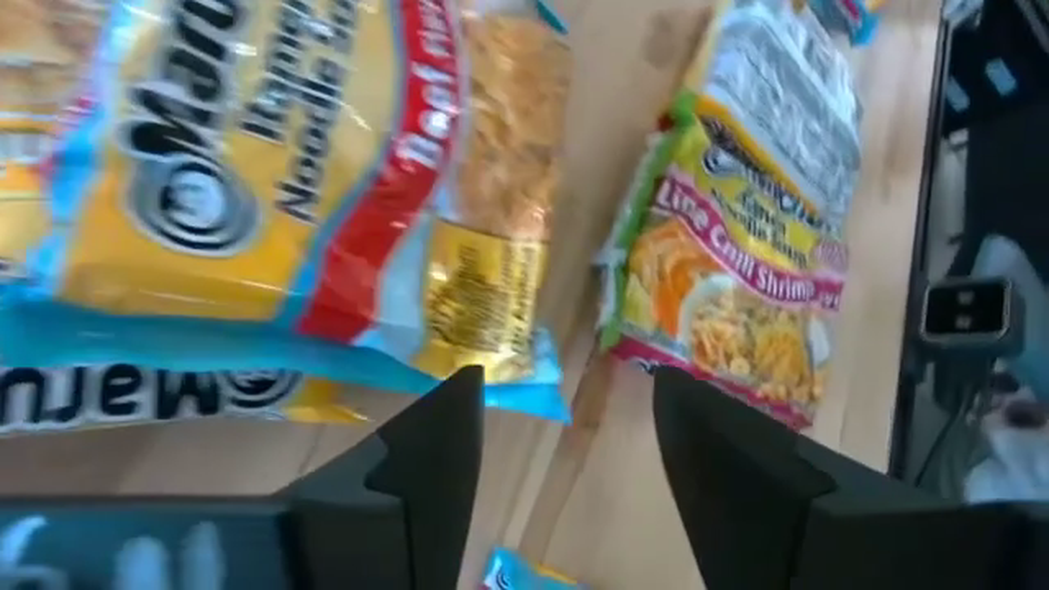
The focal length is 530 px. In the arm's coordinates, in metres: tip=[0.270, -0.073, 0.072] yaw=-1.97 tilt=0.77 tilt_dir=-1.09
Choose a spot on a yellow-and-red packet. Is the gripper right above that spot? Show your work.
Yellow-and-red packet: pixel (246, 181)
Spot straight below the gripper: (520, 396)
Gap right in the image ≈ -0.063 m
Gap up in the image ≈ 0.042 m
Image right, in the arm's axes = (cos(yaw), sin(yaw)) = (cos(-1.97), sin(-1.97)) = (-0.389, -0.921)
Image up, in the arm's axes = (-sin(yaw), cos(yaw)) = (0.921, -0.389)
Move = gap right × image right + gap up × image up = -0.063 × (-0.389, -0.921) + 0.042 × (0.921, -0.389) = (0.063, 0.042) m
Goal = tip + move = (0.270, -0.073) + (0.063, 0.042) = (0.333, -0.031) m
Length of the move = √(0.063² + 0.042²) = 0.076 m
Lined up (within 0.02 m)? 0.076 ≥ 0.02, so no
